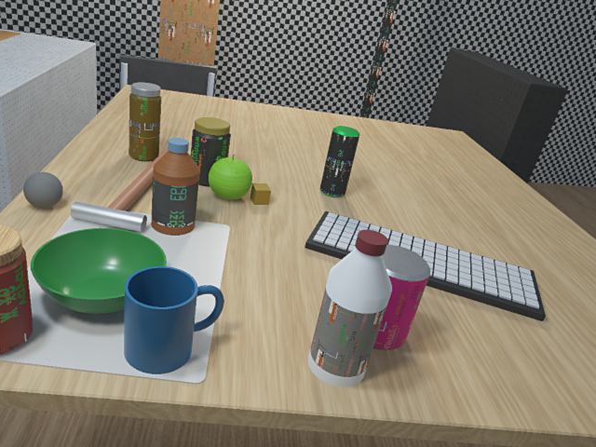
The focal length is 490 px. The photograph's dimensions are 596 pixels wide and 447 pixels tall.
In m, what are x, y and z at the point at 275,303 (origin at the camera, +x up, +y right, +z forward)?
(-0.105, -0.031, 0.645)

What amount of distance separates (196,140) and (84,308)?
442mm

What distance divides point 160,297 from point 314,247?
0.304 metres

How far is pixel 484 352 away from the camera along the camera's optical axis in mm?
637

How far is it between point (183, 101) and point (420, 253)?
0.896 meters

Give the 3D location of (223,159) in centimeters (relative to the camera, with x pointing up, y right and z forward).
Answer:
(11.4, -13.3, 86.8)

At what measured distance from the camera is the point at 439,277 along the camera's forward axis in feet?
2.460

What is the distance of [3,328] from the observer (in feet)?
1.520

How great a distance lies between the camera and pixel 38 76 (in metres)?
1.321

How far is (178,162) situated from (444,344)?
0.439 meters

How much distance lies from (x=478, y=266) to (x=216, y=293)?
46.3cm

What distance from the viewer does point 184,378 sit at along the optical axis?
0.501m

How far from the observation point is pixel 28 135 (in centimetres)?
129.6

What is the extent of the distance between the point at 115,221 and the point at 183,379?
317 millimetres

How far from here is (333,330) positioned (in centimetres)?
50.8

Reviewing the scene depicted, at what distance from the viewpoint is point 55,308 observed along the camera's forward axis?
1.817 feet

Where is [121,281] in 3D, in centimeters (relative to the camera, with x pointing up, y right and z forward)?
(-7.5, -22.6, 61.4)

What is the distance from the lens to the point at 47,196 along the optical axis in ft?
2.366
